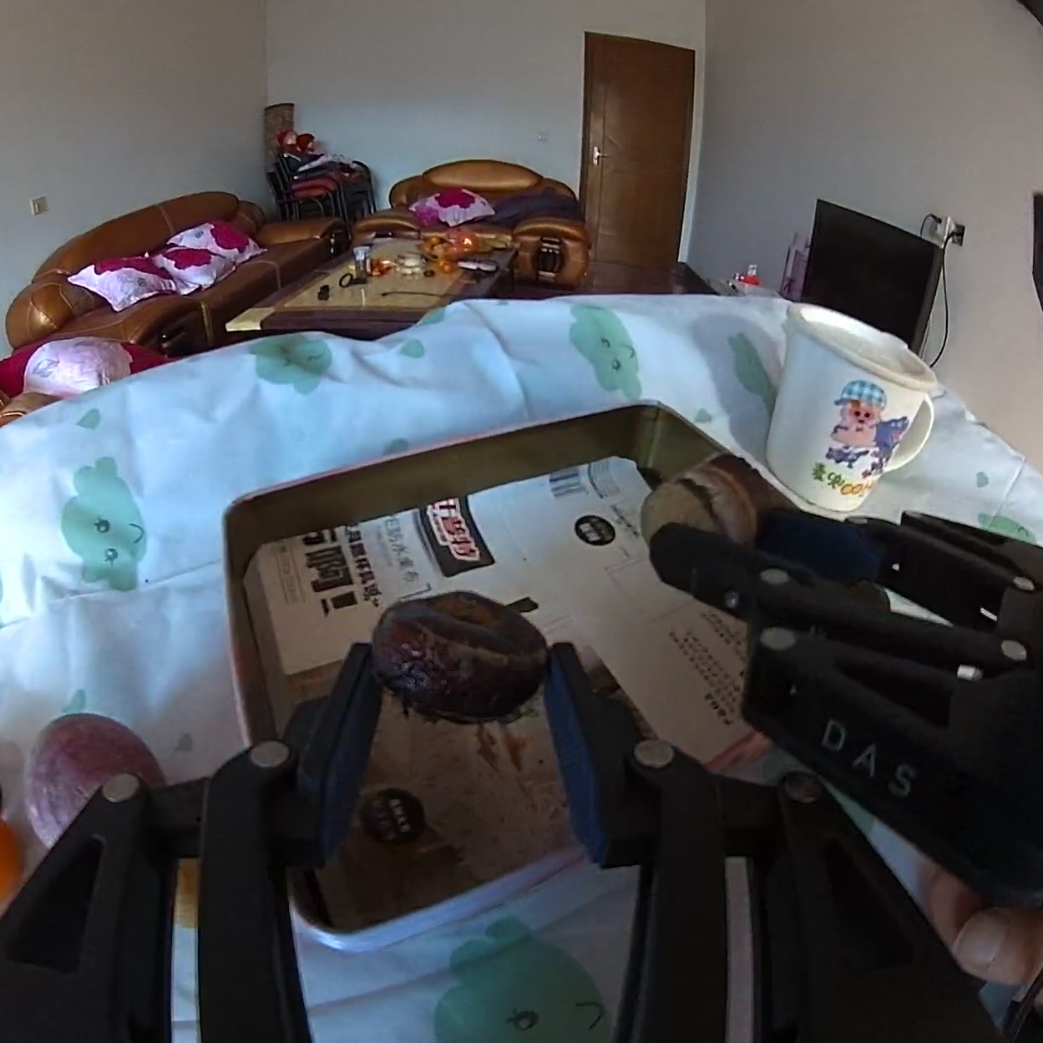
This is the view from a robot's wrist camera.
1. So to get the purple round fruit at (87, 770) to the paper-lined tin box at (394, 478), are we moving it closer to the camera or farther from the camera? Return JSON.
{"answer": "farther"}
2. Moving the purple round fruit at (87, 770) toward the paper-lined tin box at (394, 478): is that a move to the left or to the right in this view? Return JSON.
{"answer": "right"}
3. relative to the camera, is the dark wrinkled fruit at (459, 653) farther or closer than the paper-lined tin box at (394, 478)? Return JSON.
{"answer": "closer"}
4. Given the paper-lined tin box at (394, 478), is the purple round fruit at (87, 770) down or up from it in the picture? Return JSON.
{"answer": "down"}
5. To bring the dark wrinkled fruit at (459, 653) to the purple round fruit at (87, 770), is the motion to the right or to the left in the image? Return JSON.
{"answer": "left"}
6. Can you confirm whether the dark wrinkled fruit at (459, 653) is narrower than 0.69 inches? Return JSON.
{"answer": false}
